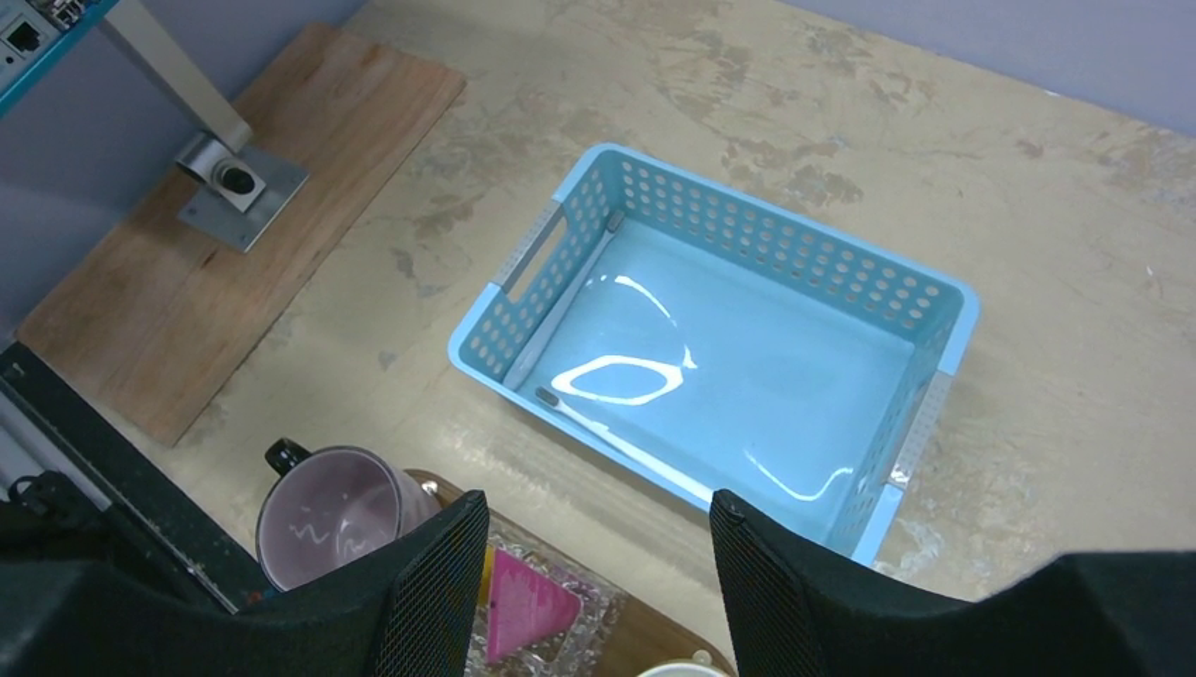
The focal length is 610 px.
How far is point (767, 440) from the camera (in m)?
0.449
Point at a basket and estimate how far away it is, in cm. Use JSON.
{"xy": [719, 339], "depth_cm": 48.6}
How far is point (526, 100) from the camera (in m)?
0.617
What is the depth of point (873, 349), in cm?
46.7
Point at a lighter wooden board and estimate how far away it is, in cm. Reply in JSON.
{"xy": [160, 313], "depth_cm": 55.5}
